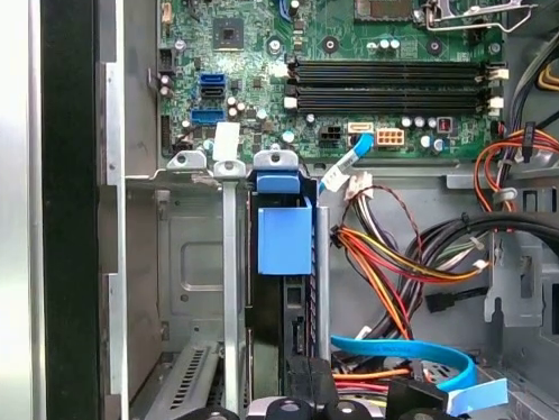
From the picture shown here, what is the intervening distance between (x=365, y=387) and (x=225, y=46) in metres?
0.242

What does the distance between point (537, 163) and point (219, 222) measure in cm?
21.9

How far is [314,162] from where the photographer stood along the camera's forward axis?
1.064 ft

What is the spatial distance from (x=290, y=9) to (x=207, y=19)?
59mm

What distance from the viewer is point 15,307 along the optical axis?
0.330m

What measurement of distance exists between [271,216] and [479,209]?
0.221 meters

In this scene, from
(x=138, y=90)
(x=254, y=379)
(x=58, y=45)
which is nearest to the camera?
(x=58, y=45)

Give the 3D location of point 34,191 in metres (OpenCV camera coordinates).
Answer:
(-0.182, -0.014, 0.328)

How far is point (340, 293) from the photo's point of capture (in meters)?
0.333

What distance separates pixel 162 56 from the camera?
1.003 ft

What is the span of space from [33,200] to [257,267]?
0.233 metres

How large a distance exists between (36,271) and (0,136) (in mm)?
103

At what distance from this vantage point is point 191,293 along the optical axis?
0.330m

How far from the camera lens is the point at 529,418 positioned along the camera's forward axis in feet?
0.778

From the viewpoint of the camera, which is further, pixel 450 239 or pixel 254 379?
pixel 450 239

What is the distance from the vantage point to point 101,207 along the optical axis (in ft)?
0.528

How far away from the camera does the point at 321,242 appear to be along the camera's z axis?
18.6cm

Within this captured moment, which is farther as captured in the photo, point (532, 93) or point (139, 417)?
point (532, 93)

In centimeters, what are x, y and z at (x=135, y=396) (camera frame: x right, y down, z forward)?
(-7.8, 10.1, 24.0)

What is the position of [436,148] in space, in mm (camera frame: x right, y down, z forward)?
(111, -43, 313)

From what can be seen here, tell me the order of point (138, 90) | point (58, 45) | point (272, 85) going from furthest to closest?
point (272, 85) → point (138, 90) → point (58, 45)

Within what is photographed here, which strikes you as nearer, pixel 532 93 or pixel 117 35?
pixel 117 35

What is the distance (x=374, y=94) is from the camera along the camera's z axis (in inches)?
12.28
